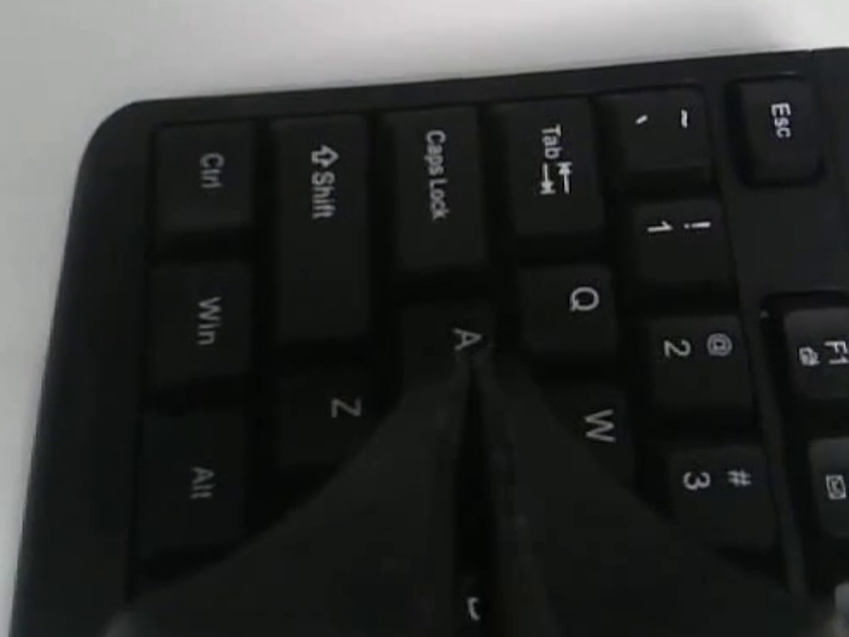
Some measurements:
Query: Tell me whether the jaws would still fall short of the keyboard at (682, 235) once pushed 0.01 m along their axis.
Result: yep
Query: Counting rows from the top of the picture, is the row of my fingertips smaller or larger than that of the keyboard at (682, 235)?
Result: larger
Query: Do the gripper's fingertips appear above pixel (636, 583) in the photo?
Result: yep
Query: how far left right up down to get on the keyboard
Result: 0.034 m to the right, 0.024 m up
